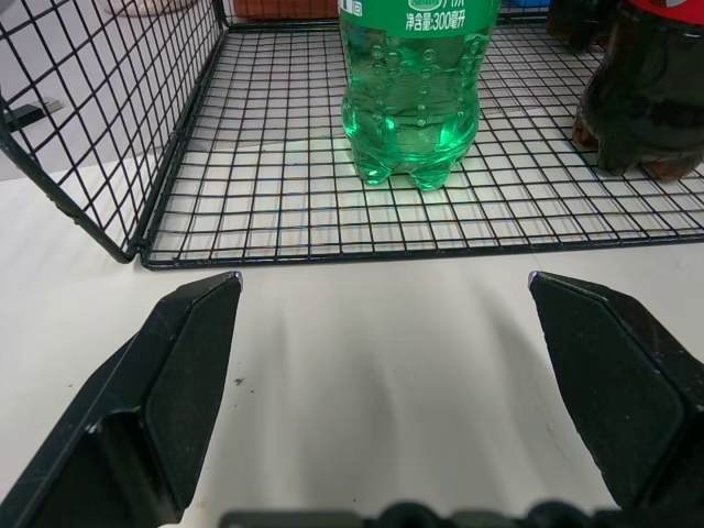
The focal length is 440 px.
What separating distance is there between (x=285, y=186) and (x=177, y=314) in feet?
0.468

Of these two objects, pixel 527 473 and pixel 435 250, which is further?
pixel 435 250

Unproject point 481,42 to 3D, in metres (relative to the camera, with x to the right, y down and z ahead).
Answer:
(0.048, -0.081, 0.157)

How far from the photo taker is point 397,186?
20.6 cm

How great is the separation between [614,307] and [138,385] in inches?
3.13

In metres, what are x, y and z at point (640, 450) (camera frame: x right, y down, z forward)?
(0.045, 0.029, 0.067)

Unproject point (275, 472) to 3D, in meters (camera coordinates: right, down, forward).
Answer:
(-0.021, 0.058, 0.121)

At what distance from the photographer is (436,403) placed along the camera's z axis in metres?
0.134

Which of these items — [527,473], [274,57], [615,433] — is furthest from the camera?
[274,57]

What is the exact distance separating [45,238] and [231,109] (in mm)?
129

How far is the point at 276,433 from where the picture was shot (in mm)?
128

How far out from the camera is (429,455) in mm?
123

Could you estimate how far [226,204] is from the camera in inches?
7.94

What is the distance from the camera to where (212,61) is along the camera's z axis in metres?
0.306

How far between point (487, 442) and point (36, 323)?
0.160 meters

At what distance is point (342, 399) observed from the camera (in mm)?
136

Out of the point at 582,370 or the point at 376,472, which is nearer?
the point at 582,370

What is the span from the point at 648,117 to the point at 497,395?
13.8 centimetres

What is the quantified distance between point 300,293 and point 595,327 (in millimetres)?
107

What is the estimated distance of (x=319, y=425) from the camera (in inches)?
5.12

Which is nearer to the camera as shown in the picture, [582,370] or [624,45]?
[582,370]

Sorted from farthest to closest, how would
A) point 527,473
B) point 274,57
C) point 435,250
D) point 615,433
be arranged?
1. point 274,57
2. point 435,250
3. point 527,473
4. point 615,433

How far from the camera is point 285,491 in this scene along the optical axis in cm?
11.8
